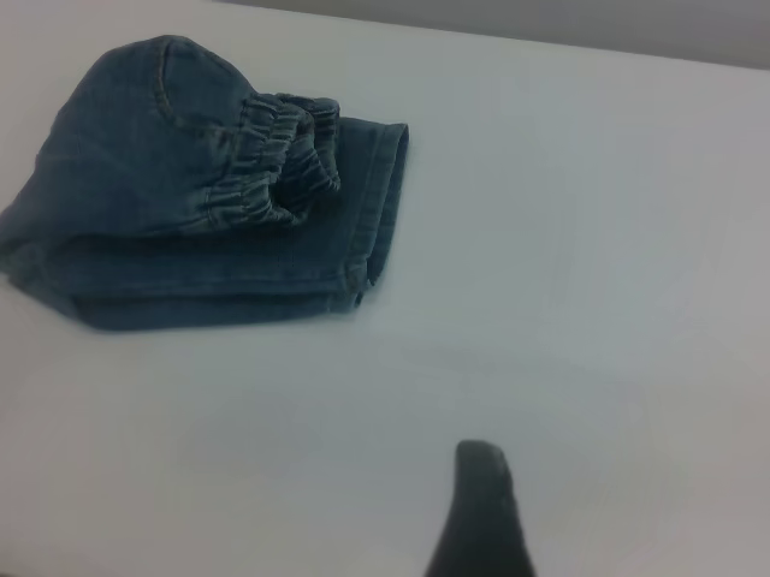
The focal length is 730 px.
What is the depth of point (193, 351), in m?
0.526
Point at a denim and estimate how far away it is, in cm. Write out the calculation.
Position in the image: (190, 198)
Opposite edges: (44, 144), (378, 277)
Size in pixels = √((378 - 44)² + (277 - 144)²) = 360 px
Physical size ≈ 27.6 cm
Depth = focal length · physical size / size in pixels = 730 · 27.6 / 360 = 56.0 cm
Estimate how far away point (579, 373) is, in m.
0.514
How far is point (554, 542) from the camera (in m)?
0.448
